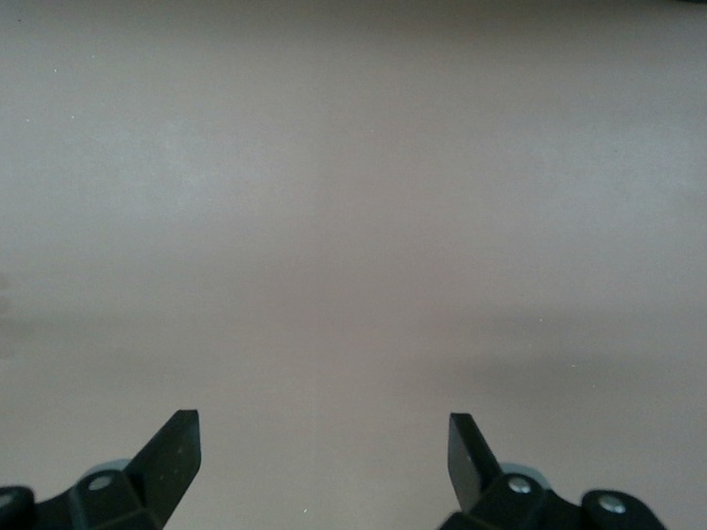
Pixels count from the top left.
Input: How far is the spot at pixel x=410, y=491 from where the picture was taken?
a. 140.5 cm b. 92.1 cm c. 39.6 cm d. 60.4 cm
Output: d
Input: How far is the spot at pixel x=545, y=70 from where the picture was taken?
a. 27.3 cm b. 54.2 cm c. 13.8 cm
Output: b
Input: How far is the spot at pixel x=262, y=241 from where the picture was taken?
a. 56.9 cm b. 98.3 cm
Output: a
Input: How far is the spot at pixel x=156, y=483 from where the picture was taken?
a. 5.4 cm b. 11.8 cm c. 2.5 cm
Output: b
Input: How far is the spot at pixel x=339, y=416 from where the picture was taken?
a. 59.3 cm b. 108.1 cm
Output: a
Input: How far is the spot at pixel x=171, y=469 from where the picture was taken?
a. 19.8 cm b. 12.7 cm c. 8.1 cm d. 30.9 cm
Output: b
